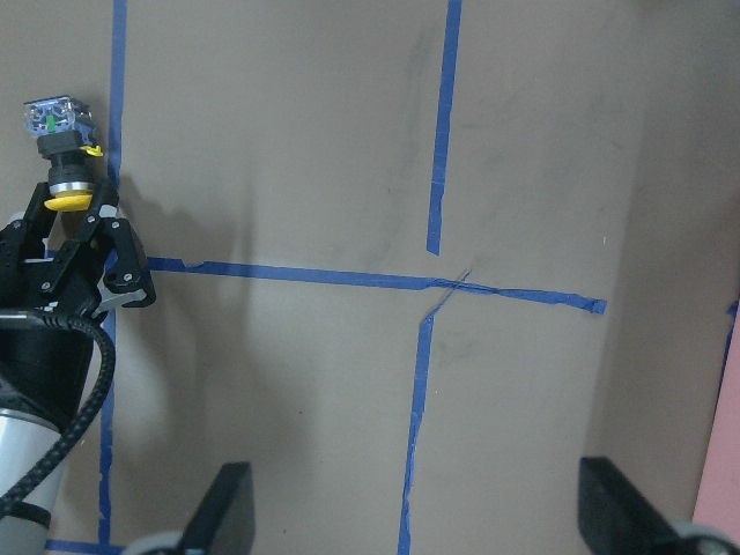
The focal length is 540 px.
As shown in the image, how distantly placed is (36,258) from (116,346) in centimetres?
9.7

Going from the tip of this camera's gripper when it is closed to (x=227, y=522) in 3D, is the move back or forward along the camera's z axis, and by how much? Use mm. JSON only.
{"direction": "back", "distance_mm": 39}

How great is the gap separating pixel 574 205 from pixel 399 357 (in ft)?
0.573

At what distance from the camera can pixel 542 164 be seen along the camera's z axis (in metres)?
0.398

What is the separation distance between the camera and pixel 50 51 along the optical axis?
39.2 cm

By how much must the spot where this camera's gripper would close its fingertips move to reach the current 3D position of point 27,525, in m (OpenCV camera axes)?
(-0.178, 0.061, 0.096)

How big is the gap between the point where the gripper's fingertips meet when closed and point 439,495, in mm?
294

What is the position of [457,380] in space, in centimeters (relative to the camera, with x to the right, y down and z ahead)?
(6.7, 7.9, 41.7)

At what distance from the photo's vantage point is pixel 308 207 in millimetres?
402

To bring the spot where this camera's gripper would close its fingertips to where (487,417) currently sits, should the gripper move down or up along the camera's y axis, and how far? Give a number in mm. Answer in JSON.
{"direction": "down", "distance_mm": 51}

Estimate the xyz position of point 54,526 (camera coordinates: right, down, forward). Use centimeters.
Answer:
(-25.7, 20.1, 43.4)

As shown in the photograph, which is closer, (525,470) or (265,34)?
(265,34)

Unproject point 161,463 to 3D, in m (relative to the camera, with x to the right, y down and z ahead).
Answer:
(-0.167, 0.146, 0.427)

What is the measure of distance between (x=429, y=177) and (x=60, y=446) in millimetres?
287

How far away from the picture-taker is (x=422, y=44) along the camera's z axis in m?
0.388

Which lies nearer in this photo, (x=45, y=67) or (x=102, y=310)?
(x=102, y=310)

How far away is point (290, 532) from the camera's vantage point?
433mm

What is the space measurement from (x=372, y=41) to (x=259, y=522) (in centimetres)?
38.2

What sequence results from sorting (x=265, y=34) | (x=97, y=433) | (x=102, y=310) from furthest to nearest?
(x=97, y=433), (x=265, y=34), (x=102, y=310)

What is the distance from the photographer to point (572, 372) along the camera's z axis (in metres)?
0.416

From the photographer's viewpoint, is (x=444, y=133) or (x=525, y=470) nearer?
(x=444, y=133)

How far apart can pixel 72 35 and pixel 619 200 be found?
0.421m

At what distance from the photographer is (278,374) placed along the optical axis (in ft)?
1.371

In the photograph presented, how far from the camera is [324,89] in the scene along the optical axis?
15.46 inches

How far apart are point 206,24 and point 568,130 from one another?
10.82 inches

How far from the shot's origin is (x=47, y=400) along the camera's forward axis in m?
0.281

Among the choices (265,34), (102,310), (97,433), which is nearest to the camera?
(102,310)
